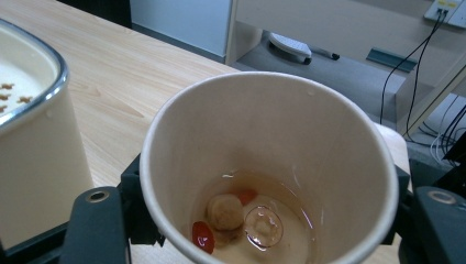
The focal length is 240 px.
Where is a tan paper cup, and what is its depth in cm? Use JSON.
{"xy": [266, 123], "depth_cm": 11.2}
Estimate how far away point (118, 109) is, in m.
0.292
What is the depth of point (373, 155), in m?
0.075
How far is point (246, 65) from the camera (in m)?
1.710
